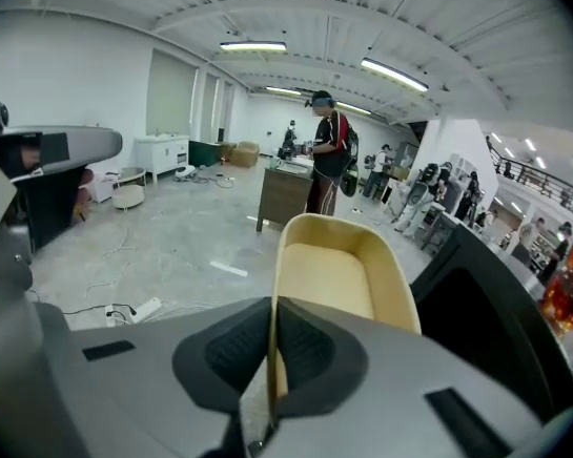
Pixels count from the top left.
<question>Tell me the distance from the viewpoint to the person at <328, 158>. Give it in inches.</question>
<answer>59.7in</answer>
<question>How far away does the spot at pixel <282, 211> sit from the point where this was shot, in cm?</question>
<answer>166.4cm</answer>
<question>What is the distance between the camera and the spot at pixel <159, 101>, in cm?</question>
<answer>206.6cm</answer>
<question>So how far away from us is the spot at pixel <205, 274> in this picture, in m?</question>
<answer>1.202m</answer>
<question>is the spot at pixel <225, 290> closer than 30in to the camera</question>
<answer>No</answer>
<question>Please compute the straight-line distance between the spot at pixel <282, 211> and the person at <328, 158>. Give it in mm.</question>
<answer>736mm</answer>
